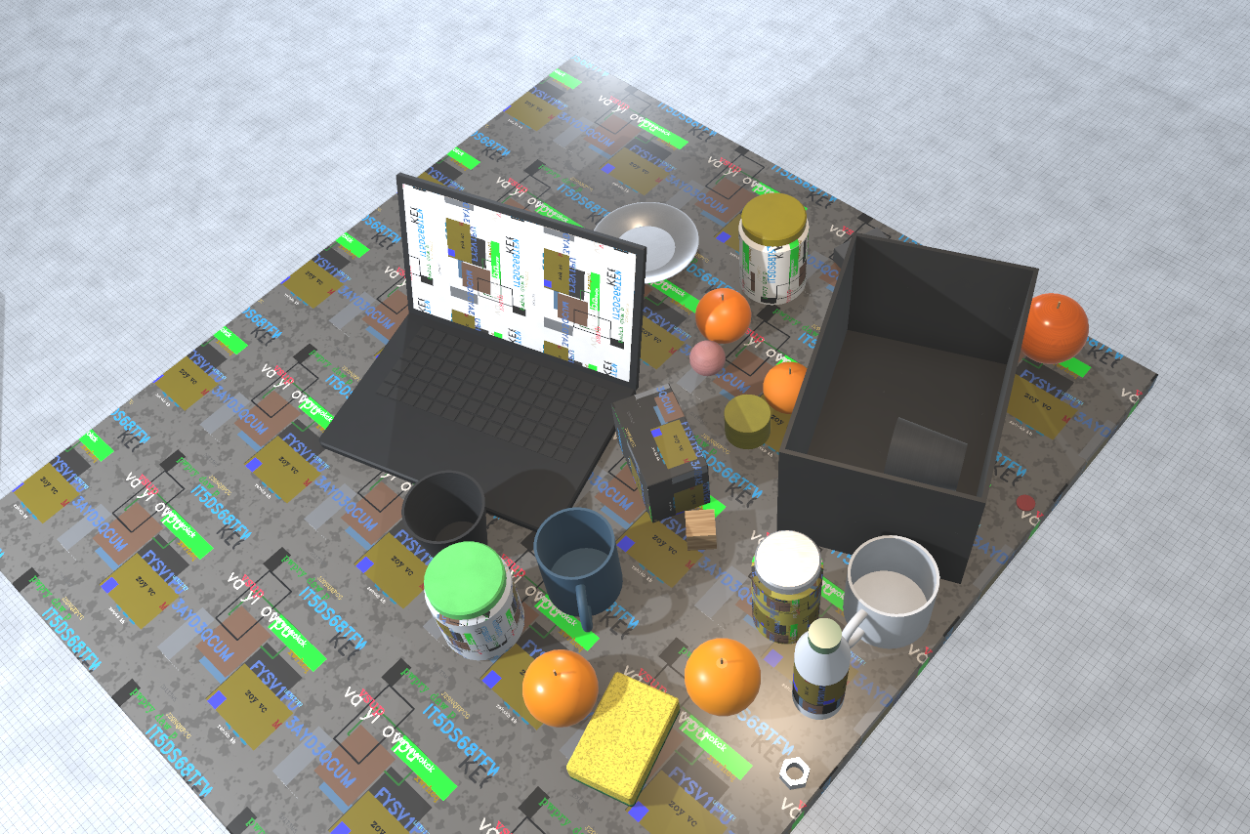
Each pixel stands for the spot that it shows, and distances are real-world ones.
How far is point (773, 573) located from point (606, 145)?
30.37 inches

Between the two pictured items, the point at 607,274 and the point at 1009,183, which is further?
the point at 1009,183

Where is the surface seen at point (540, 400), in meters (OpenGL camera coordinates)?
(-0.101, 0.019, -1.434)

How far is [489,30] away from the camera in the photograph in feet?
9.253

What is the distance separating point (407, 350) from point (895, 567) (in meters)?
0.647

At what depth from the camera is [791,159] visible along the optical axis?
2495mm

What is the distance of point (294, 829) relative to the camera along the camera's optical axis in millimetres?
1185

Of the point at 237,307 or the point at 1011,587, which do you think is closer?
the point at 1011,587

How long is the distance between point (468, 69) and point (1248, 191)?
65.30 inches

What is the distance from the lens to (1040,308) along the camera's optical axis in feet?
4.492

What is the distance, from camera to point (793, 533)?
1173 mm

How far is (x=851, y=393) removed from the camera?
1.412m

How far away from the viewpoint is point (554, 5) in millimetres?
2852

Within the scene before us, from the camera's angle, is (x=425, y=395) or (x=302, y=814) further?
(x=425, y=395)

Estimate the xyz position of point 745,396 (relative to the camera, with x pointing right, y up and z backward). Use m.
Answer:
(0.138, 0.023, -1.383)

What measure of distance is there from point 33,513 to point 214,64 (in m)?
1.723

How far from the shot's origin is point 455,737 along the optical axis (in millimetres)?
1223
